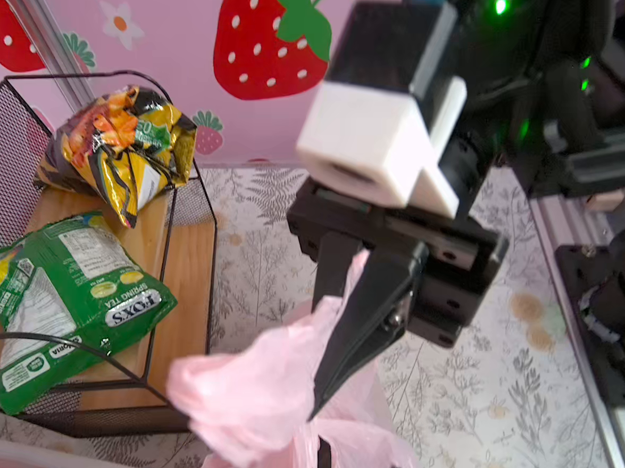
Looking at the surface at [384, 47] and the surface at [476, 294], the camera sits closer to the surface at [384, 47].
Looking at the surface at [240, 296] and the surface at [392, 155], the camera sits closer to the surface at [392, 155].
From the lens, the surface at [616, 418] is about 0.392 m away.
